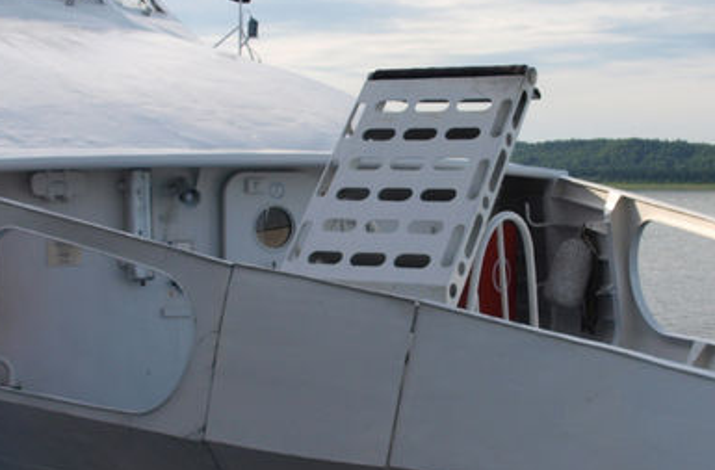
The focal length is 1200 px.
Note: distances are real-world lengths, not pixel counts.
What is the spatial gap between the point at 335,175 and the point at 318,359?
1.40 m

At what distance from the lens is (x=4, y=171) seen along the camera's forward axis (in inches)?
213

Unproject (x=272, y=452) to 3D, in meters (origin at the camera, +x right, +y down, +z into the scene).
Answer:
(-0.27, 0.69, 3.79)

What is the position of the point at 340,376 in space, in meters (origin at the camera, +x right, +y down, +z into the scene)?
(-0.05, 0.44, 3.69)

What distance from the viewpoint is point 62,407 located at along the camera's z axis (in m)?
4.31

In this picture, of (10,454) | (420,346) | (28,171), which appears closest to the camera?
(420,346)

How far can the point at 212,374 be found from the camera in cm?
392

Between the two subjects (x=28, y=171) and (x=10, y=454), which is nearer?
(x=10, y=454)

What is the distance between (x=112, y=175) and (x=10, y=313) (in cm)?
81

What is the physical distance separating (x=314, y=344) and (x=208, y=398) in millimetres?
455

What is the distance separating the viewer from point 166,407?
13.2 ft

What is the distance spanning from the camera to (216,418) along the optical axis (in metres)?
3.90

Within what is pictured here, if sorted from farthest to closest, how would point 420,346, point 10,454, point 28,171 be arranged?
point 28,171, point 10,454, point 420,346

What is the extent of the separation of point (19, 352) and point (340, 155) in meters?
1.68

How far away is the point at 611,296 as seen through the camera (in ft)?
20.8

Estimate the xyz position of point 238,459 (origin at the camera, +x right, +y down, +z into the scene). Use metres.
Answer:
(-0.38, 0.73, 3.89)

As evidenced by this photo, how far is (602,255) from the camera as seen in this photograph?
6337 millimetres

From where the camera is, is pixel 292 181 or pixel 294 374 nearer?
pixel 294 374

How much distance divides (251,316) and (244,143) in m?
2.20

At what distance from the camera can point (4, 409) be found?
4.49 meters

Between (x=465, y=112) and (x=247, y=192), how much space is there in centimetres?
155

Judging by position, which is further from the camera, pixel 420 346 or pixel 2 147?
pixel 2 147

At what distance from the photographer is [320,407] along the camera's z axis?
3.71 meters
